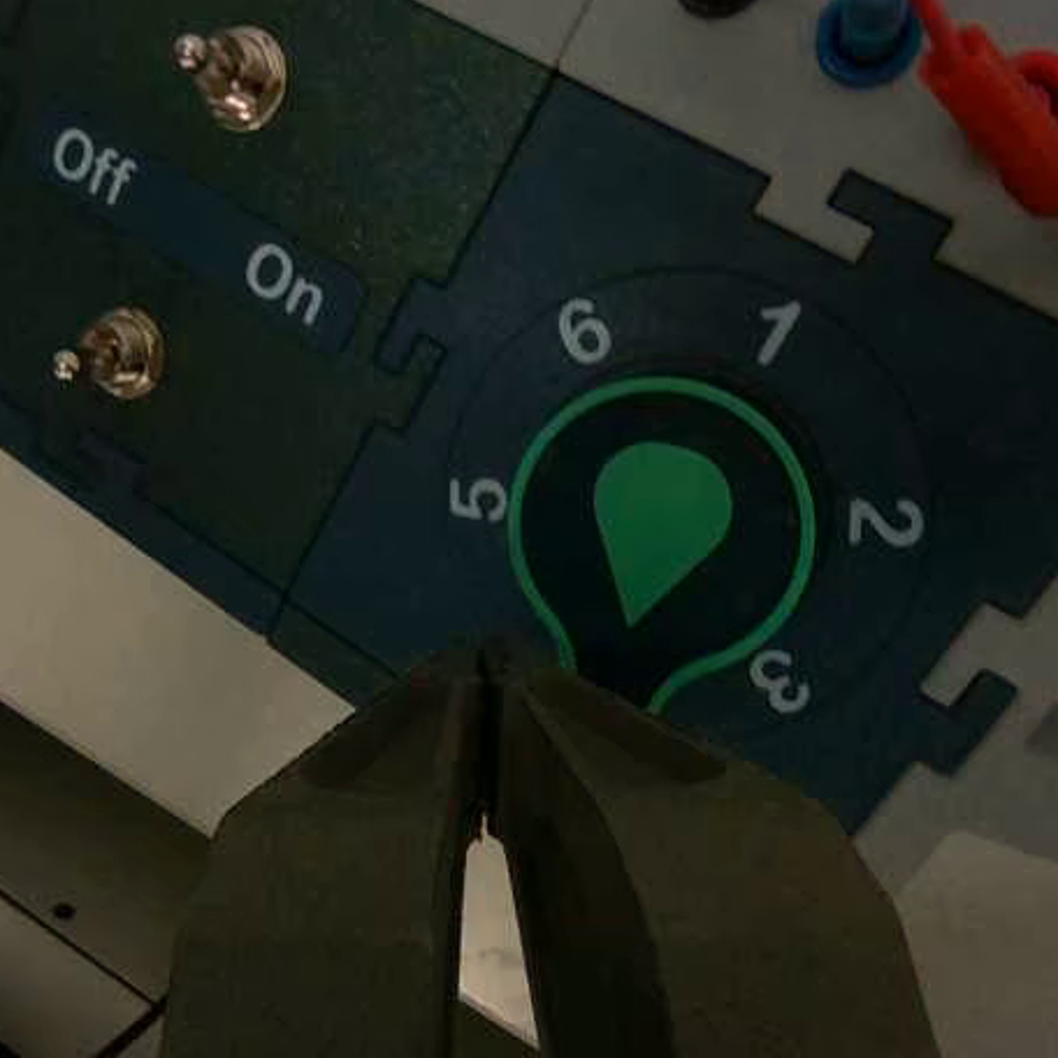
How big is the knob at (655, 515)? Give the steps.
Actual size ≈ 4.1 cm
Endpoints: (578, 400), (748, 655)
Size in the image = √((748 - 578)² + (655 - 400)²) = 306 px
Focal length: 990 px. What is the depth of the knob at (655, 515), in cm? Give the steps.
Depth = focal length · actual size / size in the image = 990 · 4.1 / 306 = 13.3 cm
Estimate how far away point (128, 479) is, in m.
0.19
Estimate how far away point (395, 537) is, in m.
0.17
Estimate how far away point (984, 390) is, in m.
0.14
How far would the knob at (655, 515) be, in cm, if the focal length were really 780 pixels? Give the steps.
Depth = focal length · actual size / size in the image = 780 · 4.1 / 306 = 10.5 cm
